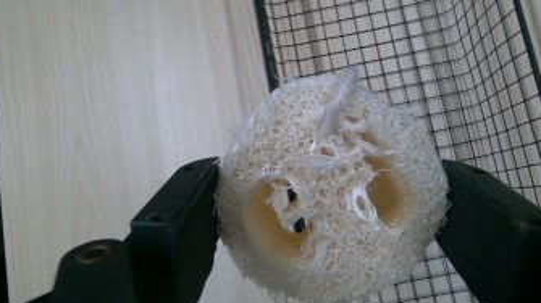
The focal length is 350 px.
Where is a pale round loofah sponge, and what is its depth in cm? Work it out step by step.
Position in the image: (330, 163)
Edges: (263, 286), (393, 107)
Apparent size = sqrt((393 - 263)^2 + (286 - 107)^2) = 221 px
True size ≈ 5.0 cm
Distance from the camera = focal length * true size / apparent size = 350 * 5.0 / 221 = 7.9 cm
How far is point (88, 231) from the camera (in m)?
0.279
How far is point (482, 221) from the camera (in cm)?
7.5
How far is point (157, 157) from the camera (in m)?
0.282
